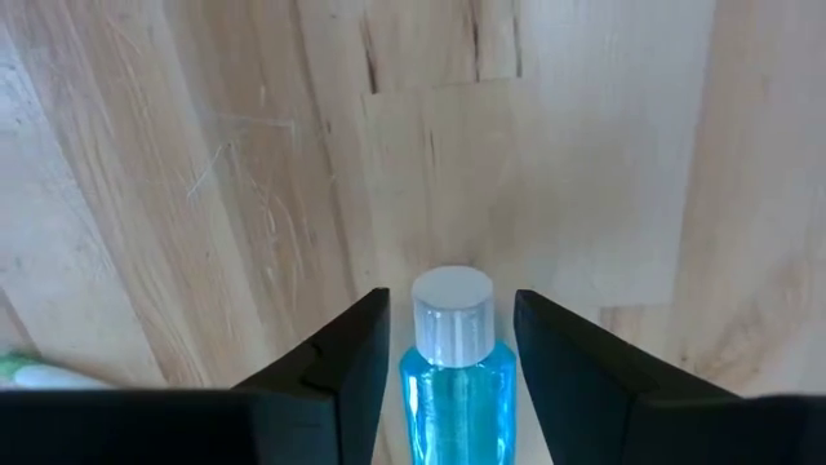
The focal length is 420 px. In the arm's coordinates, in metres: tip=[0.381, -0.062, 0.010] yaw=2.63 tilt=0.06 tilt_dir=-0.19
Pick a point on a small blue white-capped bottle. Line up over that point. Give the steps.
Small blue white-capped bottle: at (458, 386)
Where the gripper would land: (453, 306)
Offset right in the picture: about 0.002 m
Offset up in the picture: about -0.023 m
Picture right, in the arm's axes = (cos(yaw), sin(yaw)) = (cos(2.63), sin(2.63)) = (-0.872, 0.490)
Picture up, in the arm's axes = (-sin(yaw), cos(yaw)) = (-0.490, -0.872)
Move = offset right * picture right + offset up * picture up = 0.002 * (-0.872, 0.490) + (-0.023) * (-0.490, -0.872) = (0.010, 0.021) m
New position = tip + move = (0.381, -0.062) + (0.010, 0.021) = (0.391, -0.041) m
Distance to move = sqrt(0.010^2 + 0.021^2) = 0.023 m
Lined up before moving (within 0.02 m)? 0.023 >= 0.02, so no
